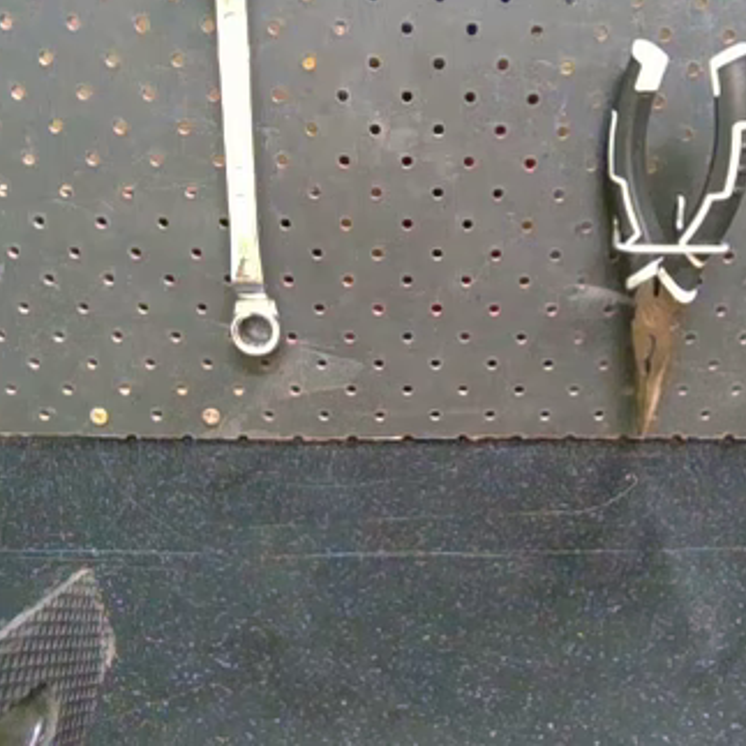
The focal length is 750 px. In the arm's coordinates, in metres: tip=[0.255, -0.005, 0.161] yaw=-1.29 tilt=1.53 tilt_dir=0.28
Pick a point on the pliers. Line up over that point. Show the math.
Pliers: at (654, 312)
Where the gripper would land: below the image
Error right in the image ≈ 0.080 m
Error up in the image ≈ 0.228 m
Image right, in the arm's axes = (cos(yaw), sin(yaw)) = (cos(-1.29), sin(-1.29)) = (0.277, -0.961)
Image up, in the arm's axes = (-sin(yaw), cos(yaw)) = (0.961, 0.277)
Move = error right × image right + error up × image up = 0.080 × (0.277, -0.961) + 0.228 × (0.961, 0.277) = (0.241, -0.014) m
Goal = tip + move = (0.255, -0.005) + (0.241, -0.014) = (0.496, -0.019) m
Length of the move = √(0.241² + (-0.014)²) = 0.241 m
Lined up already (within 0.02 m)? 0.241 ≥ 0.02, so no
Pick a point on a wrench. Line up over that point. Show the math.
Wrench: at (239, 123)
Where the gripper would land: below the image
Error right in the image ≈ -0.097 m
Error up in the image ≈ 0.228 m
Image right, in the arm's axes = (cos(yaw), sin(yaw)) = (cos(-1.29), sin(-1.29)) = (0.277, -0.961)
Image up, in the arm's axes = (-sin(yaw), cos(yaw)) = (0.961, 0.277)
Move = error right × image right + error up × image up = -0.097 × (0.277, -0.961) + 0.228 × (0.961, 0.277) = (0.192, 0.156) m
Goal = tip + move = (0.255, -0.005) + (0.192, 0.156) = (0.447, 0.151) m
Length of the move = √(0.192² + 0.156²) = 0.247 m
Lined up already (within 0.02 m)? 0.247 ≥ 0.02, so no
